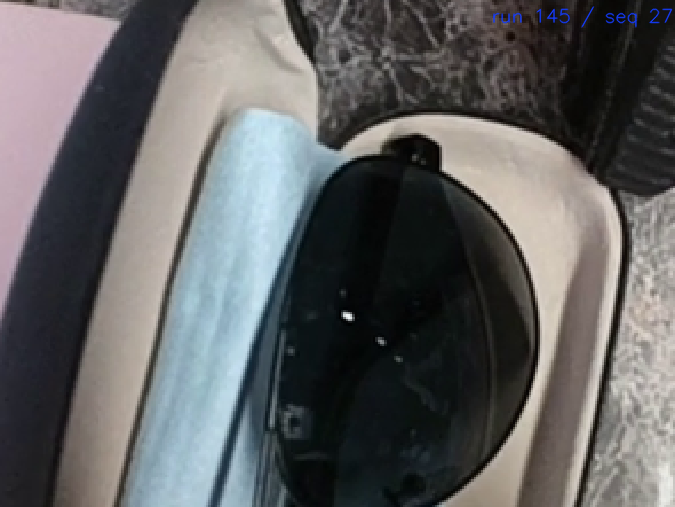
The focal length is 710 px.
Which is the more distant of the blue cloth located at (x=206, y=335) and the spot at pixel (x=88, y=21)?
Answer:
The spot at pixel (x=88, y=21)
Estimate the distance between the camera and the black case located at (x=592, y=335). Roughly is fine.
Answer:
13 cm
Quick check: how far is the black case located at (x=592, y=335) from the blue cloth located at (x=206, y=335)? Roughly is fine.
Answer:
7 cm
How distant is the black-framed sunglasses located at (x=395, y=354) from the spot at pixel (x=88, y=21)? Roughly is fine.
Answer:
8 cm
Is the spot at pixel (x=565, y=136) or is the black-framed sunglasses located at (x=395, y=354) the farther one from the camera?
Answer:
The spot at pixel (x=565, y=136)
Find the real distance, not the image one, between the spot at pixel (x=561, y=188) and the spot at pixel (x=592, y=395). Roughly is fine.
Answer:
4 cm
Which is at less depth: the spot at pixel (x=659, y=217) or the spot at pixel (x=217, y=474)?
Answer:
The spot at pixel (x=217, y=474)
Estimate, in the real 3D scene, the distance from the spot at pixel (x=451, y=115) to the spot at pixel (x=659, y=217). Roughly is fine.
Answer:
5 cm
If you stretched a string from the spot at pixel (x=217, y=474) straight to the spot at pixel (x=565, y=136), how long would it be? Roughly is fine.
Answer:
9 cm
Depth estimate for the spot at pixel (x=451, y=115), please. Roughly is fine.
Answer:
13 cm
